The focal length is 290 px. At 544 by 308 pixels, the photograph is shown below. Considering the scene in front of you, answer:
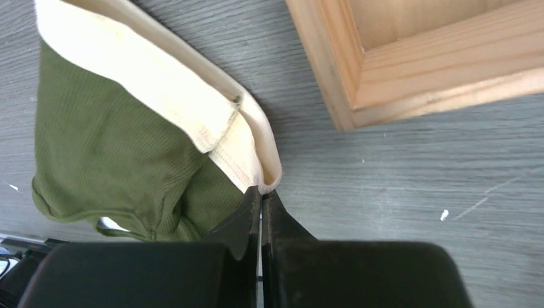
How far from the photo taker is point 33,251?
0.42 metres

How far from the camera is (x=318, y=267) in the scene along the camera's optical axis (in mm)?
33

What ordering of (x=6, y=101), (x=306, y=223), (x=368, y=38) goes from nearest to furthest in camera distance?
(x=368, y=38)
(x=306, y=223)
(x=6, y=101)

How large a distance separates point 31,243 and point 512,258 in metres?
0.57

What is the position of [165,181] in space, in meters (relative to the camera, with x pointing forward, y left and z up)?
(0.178, 0.067, -0.017)

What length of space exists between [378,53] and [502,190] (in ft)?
0.30

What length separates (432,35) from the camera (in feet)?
0.33

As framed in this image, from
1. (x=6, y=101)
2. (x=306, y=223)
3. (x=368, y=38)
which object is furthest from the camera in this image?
(x=6, y=101)

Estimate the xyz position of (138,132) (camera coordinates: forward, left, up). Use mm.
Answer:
(168, 79, 13)

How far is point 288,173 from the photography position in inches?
6.79

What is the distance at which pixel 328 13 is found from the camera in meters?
0.07

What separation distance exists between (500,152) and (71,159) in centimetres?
25.0

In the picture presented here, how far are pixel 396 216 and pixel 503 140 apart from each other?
0.218ft

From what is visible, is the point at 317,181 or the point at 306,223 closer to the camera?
the point at 317,181

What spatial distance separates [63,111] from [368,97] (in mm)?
183

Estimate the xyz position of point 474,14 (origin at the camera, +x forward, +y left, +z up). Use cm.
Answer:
(9.7, -6.7, 4.6)

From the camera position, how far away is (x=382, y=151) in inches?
5.64

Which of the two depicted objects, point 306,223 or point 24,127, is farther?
point 24,127

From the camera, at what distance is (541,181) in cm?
12.8

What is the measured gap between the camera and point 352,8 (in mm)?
105

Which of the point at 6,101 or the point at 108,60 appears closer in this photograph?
the point at 108,60

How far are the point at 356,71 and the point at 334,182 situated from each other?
8.5 centimetres

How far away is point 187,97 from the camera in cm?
14.8
